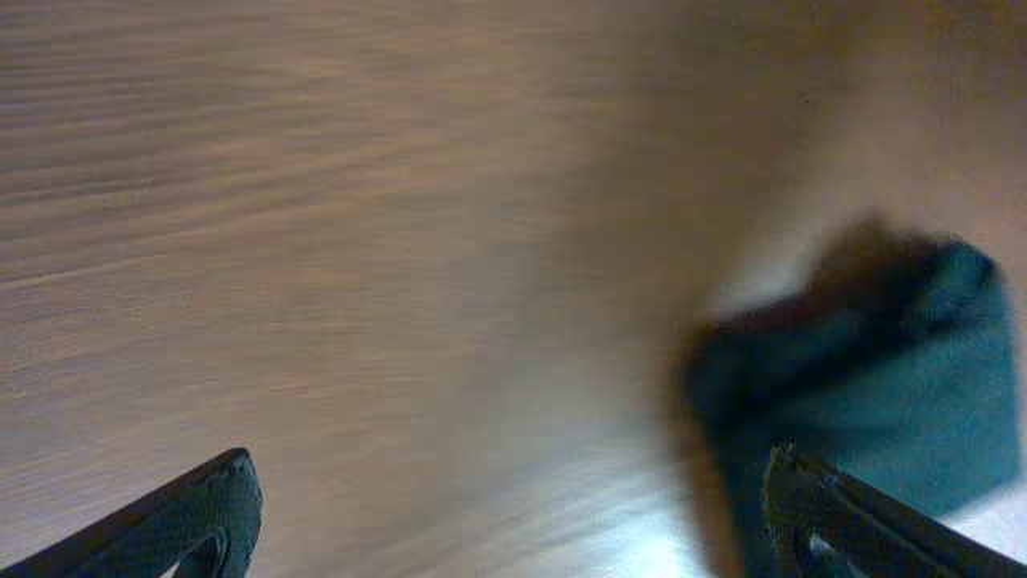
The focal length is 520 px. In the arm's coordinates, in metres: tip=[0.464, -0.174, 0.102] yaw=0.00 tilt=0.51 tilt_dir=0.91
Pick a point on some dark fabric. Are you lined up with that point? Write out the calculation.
Dark fabric: at (875, 384)
Where the gripper would land: (420, 361)
Error right in the picture ≈ 0.202 m
Error up in the picture ≈ -0.016 m
Picture right, in the arm's axes = (cos(yaw), sin(yaw)) = (cos(0.00), sin(0.00)) = (1.000, 0.000)
Picture up, in the arm's axes = (-sin(yaw), cos(yaw)) = (0.000, 1.000)
Move = error right × picture right + error up × picture up = 0.202 × (1.000, 0.000) + (-0.016) × (0.000, 1.000) = (0.202, -0.016) m
New position = tip + move = (0.464, -0.174) + (0.202, -0.016) = (0.666, -0.190) m
Length of the move = √(0.202² + (-0.016)²) = 0.203 m
Lined up (within 0.02 m)? 0.203 ≥ 0.02, so no
